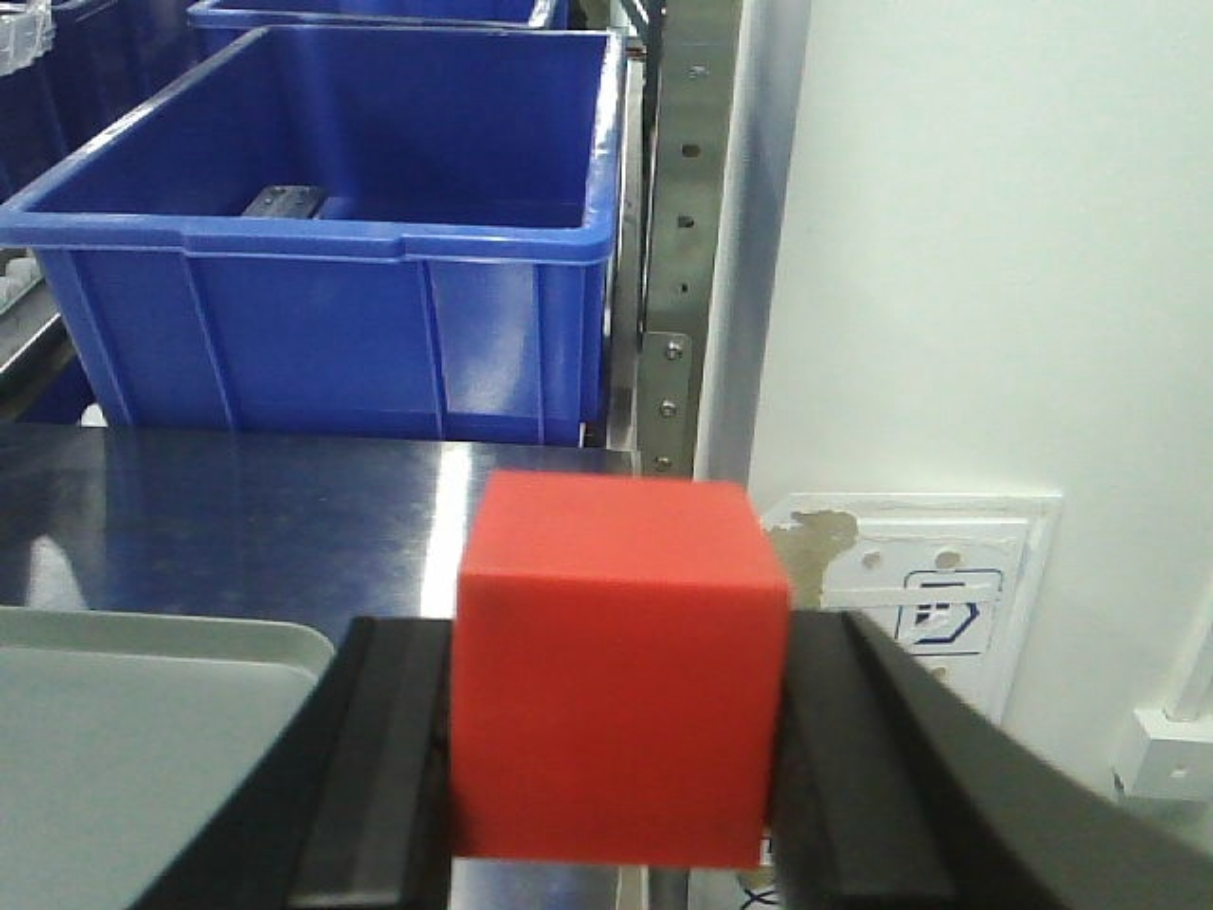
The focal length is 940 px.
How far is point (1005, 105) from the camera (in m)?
0.668
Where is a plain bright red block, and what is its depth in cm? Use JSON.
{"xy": [620, 624], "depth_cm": 9.3}
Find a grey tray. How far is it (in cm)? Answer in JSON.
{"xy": [137, 719], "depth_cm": 37.4}
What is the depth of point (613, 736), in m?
0.094
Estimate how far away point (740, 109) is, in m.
0.752
